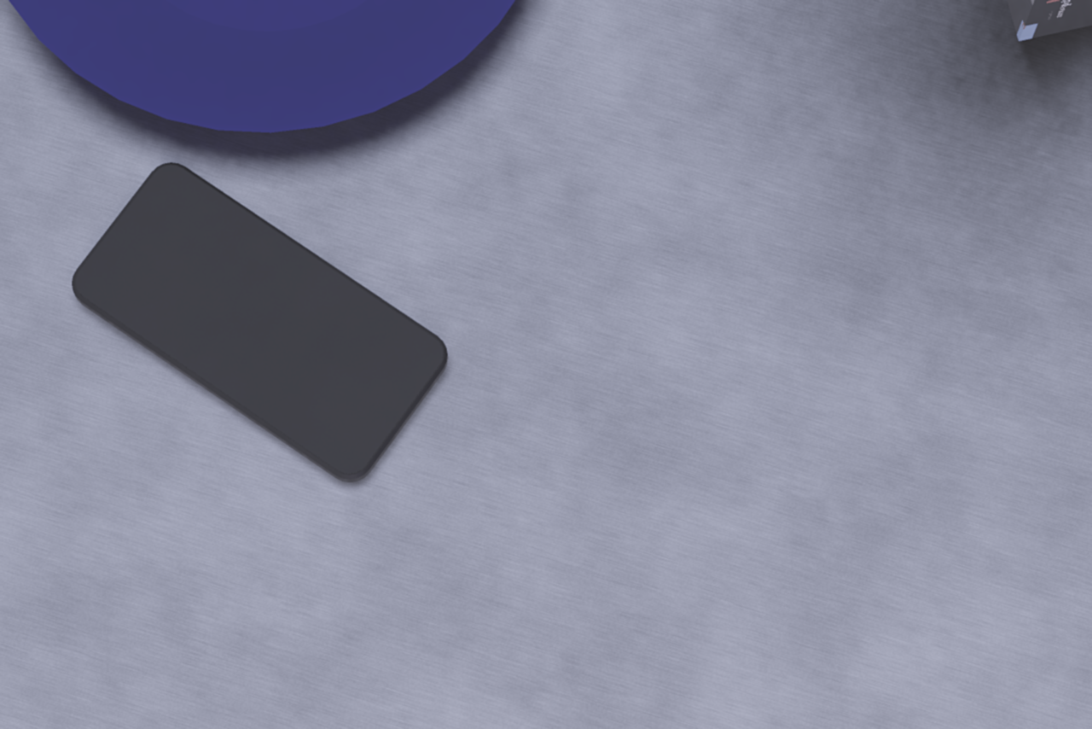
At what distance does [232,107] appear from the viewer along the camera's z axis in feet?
4.65

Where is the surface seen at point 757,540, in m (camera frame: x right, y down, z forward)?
(0.088, 0.074, 1.387)

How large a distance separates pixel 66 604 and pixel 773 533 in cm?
29.6

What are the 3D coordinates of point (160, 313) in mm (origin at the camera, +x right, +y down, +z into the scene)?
(-163, -22, 1404)

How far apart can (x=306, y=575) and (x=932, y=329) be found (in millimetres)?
286

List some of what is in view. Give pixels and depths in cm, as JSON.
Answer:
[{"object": "phone", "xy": [260, 321], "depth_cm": 140.4}]

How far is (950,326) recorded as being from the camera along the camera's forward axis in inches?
55.65

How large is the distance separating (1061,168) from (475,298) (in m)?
0.26

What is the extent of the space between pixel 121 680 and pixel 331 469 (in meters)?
0.12

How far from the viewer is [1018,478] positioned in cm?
139.5

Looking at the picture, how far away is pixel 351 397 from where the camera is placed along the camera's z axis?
139.5cm

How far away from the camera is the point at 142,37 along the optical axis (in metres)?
1.44

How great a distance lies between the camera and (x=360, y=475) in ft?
4.55

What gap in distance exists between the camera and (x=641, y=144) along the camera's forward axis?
143.6 cm

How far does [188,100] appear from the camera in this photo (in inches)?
55.81
